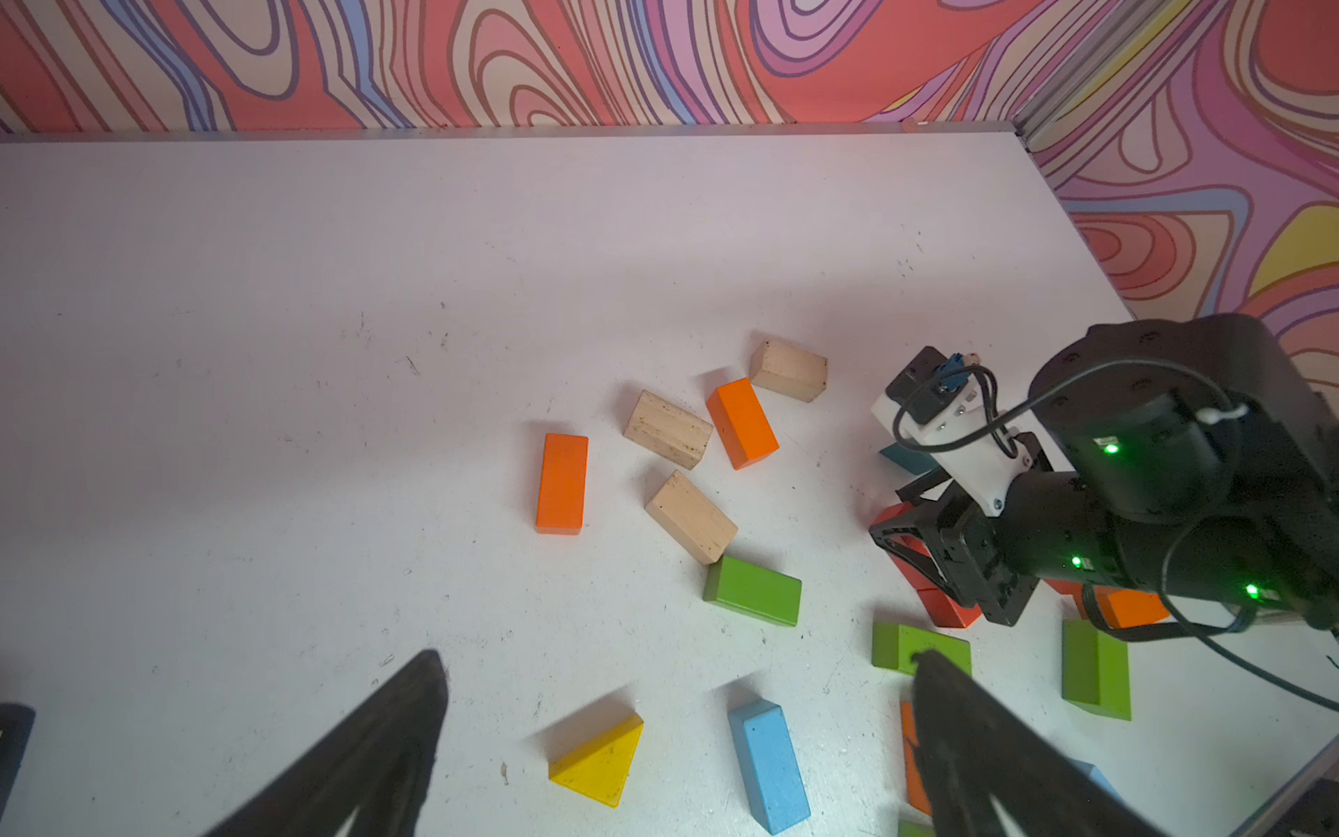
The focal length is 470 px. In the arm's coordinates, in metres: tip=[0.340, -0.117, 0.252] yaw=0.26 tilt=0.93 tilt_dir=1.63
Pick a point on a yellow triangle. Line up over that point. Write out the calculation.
Yellow triangle: pixel (593, 768)
Where the gripper would land: (578, 652)
Error right in the image ≈ 0.010 m
Error up in the image ≈ -0.055 m
Image right, in the arm's axes = (cos(yaw), sin(yaw)) = (cos(0.26), sin(0.26)) = (0.966, 0.257)
Image up, in the arm's axes = (-sin(yaw), cos(yaw)) = (-0.257, 0.966)
Move = error right × image right + error up × image up = 0.010 × (0.966, 0.257) + (-0.055) × (-0.257, 0.966) = (0.024, -0.051) m
Target = tip + move = (0.340, -0.117) + (0.024, -0.051) = (0.364, -0.168) m
Distance to move = √(0.024² + (-0.051)²) = 0.056 m
Lined up before moving (within 0.02 m)? 0.056 ≥ 0.02, so no
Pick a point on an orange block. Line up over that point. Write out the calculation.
Orange block: pixel (560, 515)
Where the gripper would land: (578, 652)
Error right in the image ≈ -0.020 m
Error up in the image ≈ 0.076 m
Image right, in the arm's axes = (cos(yaw), sin(yaw)) = (cos(0.26), sin(0.26)) = (0.966, 0.257)
Image up, in the arm's axes = (-sin(yaw), cos(yaw)) = (-0.257, 0.966)
Move = error right × image right + error up × image up = -0.020 × (0.966, 0.257) + 0.076 × (-0.257, 0.966) = (-0.039, 0.068) m
Target = tip + move = (0.340, -0.117) + (-0.039, 0.068) = (0.301, -0.049) m
Distance to move = √((-0.039)² + 0.068²) = 0.078 m
Lined up before moving (within 0.02 m)? 0.078 ≥ 0.02, so no
